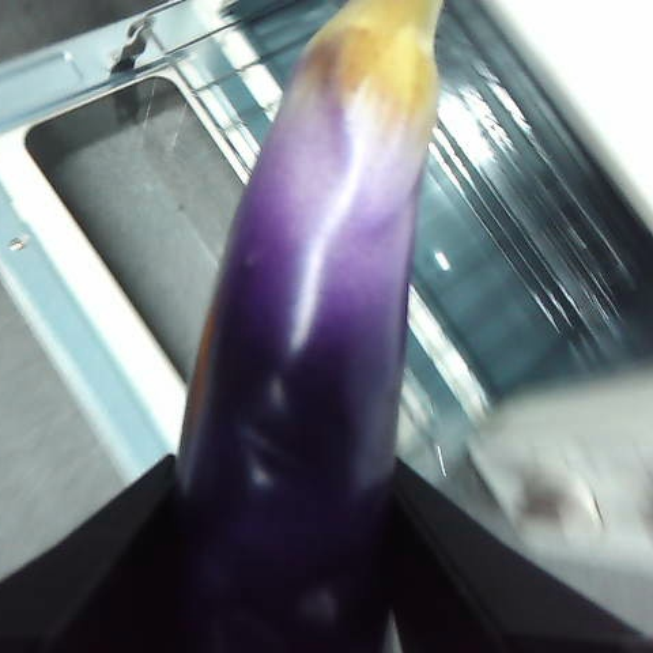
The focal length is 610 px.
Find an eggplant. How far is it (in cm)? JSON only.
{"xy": [287, 449], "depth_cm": 8.3}
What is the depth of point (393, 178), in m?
0.090
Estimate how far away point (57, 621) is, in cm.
6.8
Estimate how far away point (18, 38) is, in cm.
35.3
